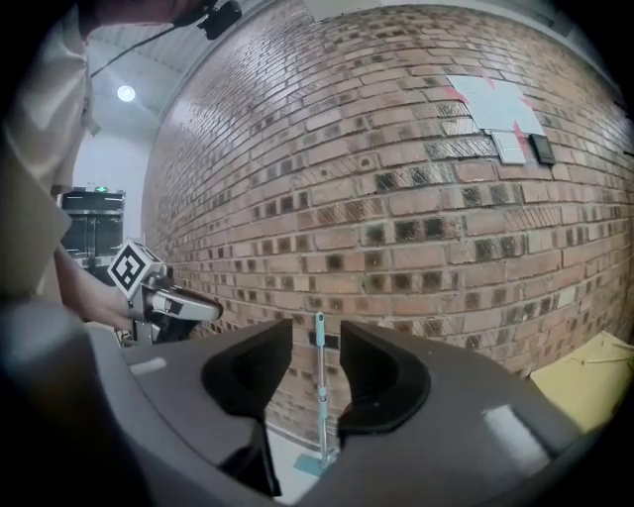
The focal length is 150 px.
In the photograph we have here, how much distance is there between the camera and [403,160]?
30.0 centimetres

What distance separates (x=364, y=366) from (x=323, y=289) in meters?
0.344

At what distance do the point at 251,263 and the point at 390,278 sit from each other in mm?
463

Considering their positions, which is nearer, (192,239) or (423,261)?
(423,261)

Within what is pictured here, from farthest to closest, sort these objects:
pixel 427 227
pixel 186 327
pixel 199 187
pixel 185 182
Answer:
pixel 185 182 → pixel 199 187 → pixel 427 227 → pixel 186 327

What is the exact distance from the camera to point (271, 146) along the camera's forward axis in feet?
1.512

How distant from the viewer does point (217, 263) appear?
2.091ft

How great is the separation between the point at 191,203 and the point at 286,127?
0.777m

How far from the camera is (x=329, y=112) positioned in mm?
365

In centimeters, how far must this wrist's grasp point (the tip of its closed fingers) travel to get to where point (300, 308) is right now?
36.4

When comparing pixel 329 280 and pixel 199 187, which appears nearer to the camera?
pixel 329 280

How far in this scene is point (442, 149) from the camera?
0.255m

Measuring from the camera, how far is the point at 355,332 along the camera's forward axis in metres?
0.078

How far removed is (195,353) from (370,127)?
19.68 inches

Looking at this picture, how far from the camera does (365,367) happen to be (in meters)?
0.066

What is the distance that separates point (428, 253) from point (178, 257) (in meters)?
1.464

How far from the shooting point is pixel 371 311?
35.4 centimetres

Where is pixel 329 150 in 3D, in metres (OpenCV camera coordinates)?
(0.035, -0.279, 0.376)

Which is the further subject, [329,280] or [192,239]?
[192,239]

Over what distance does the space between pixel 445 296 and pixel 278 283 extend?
18.38 inches

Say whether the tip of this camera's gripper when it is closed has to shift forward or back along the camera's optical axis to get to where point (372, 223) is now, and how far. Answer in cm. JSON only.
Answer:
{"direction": "forward", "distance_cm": 23.7}

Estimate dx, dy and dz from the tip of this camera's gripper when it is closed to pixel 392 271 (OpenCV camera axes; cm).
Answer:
(18.6, 0.1, 22.3)

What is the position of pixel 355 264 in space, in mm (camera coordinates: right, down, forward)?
(95, 39, 368)

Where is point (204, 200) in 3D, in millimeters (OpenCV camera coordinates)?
(-608, -263, 678)

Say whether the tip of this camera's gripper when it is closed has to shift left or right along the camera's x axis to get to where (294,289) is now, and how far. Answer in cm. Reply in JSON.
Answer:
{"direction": "left", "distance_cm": 6.2}

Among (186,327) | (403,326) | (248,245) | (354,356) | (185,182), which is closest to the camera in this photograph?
(354,356)

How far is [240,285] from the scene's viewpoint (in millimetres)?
566
